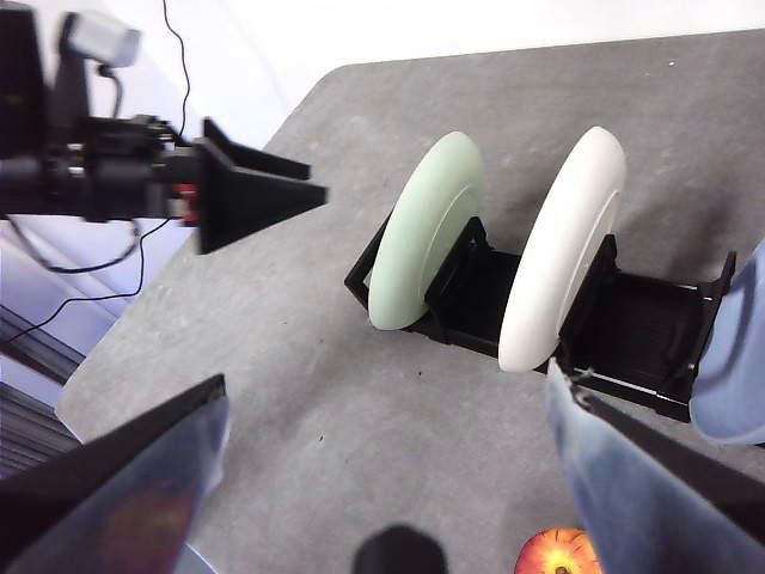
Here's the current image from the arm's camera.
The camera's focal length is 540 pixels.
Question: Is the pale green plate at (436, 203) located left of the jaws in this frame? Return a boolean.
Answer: false

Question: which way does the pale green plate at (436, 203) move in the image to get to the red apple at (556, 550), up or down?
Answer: down

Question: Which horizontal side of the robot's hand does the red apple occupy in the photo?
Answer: right

